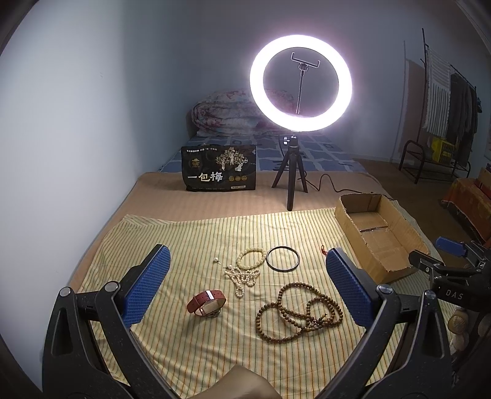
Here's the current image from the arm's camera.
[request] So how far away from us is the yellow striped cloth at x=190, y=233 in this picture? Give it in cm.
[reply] ~43.9 centimeters
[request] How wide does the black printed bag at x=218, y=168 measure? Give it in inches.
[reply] ~5.8 inches
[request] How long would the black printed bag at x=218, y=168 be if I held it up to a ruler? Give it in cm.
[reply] ~23.7 centimeters
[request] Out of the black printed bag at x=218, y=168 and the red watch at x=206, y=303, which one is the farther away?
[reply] the black printed bag
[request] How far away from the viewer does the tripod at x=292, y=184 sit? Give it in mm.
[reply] ~522 millimeters
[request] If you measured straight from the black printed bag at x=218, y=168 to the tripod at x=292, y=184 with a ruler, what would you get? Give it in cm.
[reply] ~23.0 centimeters
